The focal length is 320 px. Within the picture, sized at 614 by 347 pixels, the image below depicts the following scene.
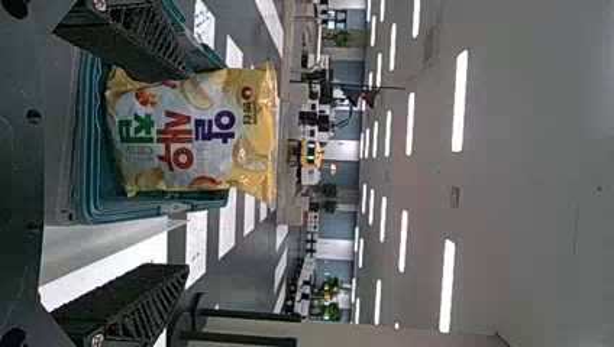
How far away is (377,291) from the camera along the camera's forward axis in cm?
871.9

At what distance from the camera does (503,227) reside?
2879 mm

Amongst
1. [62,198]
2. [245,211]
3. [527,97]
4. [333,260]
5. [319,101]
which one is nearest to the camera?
[62,198]

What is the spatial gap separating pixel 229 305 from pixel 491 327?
8.986 ft

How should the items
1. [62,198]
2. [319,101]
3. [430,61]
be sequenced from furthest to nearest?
[319,101], [430,61], [62,198]

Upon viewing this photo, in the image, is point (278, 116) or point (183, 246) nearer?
point (183, 246)

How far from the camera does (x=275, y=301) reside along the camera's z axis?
23.196 ft

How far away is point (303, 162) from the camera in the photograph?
7.16 meters

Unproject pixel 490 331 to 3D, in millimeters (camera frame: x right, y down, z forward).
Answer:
(1760, 1542, 2991)

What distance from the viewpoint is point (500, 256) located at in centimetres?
290.5

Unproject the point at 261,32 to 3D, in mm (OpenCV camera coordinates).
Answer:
(-654, -1998, 4468)

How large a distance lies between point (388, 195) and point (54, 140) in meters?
8.38

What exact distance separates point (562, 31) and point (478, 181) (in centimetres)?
159.7

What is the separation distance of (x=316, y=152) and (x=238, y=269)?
12.399 feet

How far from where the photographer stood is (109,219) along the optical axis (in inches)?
8.36

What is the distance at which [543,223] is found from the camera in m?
2.35

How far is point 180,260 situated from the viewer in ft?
7.61

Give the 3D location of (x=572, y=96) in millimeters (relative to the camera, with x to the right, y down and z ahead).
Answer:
(1829, -525, 2142)

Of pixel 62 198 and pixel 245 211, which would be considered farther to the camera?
pixel 245 211

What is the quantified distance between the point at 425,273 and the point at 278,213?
3.12 metres

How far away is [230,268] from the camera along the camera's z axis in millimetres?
3584

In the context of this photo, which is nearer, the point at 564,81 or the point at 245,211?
the point at 564,81

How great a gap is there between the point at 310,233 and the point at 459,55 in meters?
10.06
